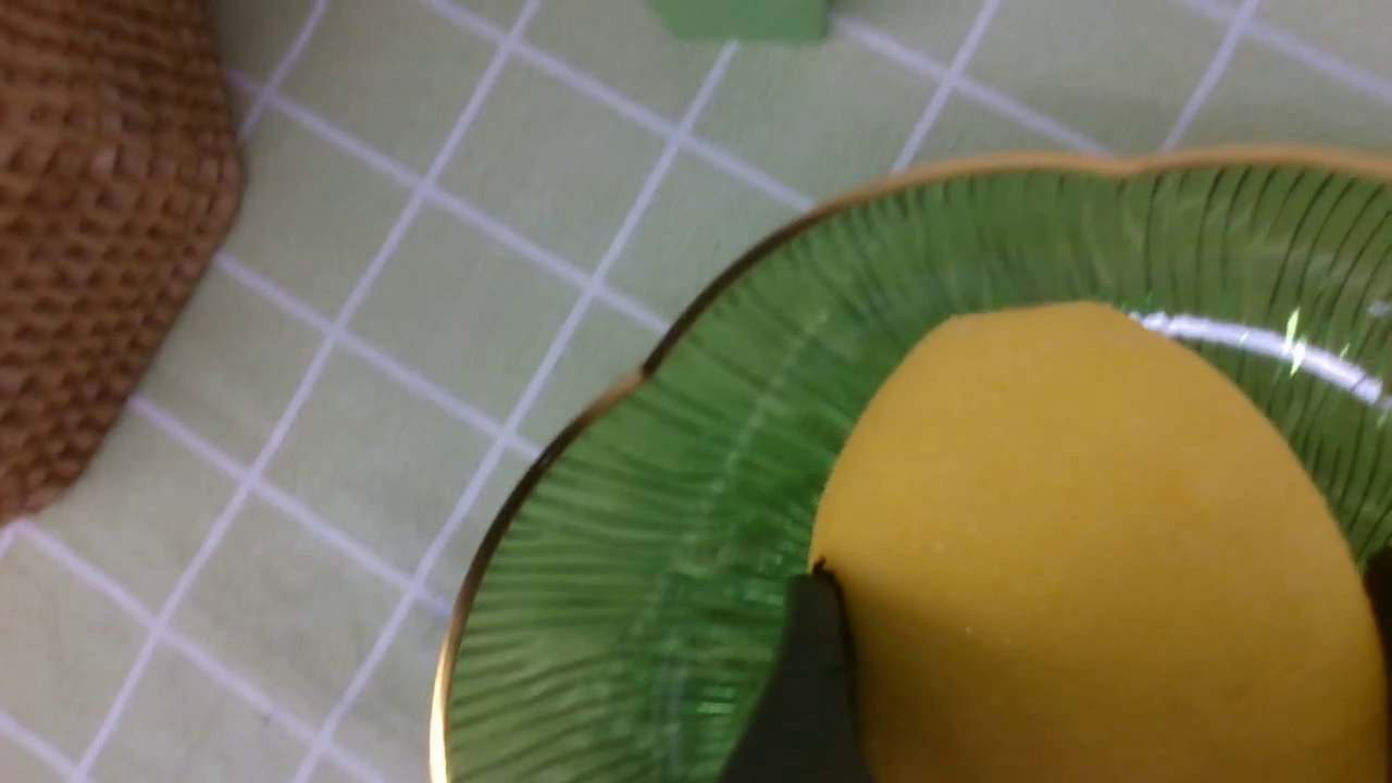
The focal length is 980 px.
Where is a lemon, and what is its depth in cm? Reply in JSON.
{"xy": [1086, 543], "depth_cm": 9.6}
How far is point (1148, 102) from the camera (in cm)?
22.5
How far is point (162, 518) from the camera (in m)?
0.254
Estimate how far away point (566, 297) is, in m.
0.246
